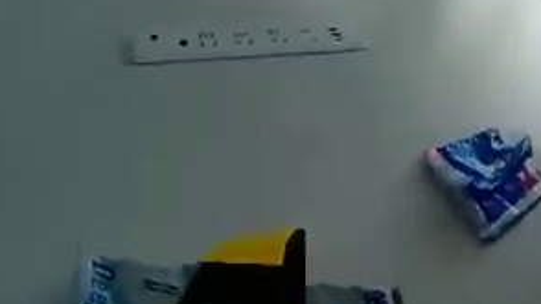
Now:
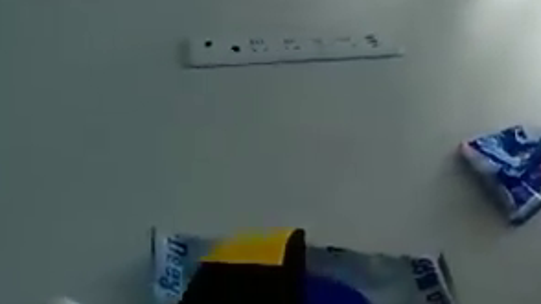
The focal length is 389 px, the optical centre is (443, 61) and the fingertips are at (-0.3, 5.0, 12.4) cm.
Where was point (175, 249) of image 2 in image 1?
[101, 273]
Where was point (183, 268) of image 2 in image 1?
[111, 293]
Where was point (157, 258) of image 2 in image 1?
[81, 283]
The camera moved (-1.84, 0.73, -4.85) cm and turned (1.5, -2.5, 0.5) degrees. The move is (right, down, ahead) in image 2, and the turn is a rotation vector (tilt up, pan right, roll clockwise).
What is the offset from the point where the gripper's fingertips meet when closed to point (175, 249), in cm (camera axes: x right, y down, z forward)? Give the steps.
In image 1: (101, 273)
Lens distortion: too large to triangulate
Depth by eye ≈ 18.9 cm
Right of the camera ≈ -17.7 cm
Down from the camera ≈ 12.5 cm
From the fingertips = (right, down, depth) - fingertips = (-17.7, 12.5, 18.9) - (-0.3, 5.0, 12.4) = (-17.4, 7.5, 6.5) cm
Would the fingertips close on that exact spot? no
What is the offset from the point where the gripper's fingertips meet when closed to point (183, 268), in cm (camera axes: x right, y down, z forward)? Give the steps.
In image 1: (111, 293)
Lens distortion: too large to triangulate
Depth by eye ≈ 18.5 cm
Right of the camera ≈ -17.0 cm
Down from the camera ≈ 13.5 cm
From the fingertips = (right, down, depth) - fingertips = (-17.0, 13.5, 18.5) - (-0.3, 5.0, 12.4) = (-16.7, 8.5, 6.1) cm
Would the fingertips close on that exact spot? no
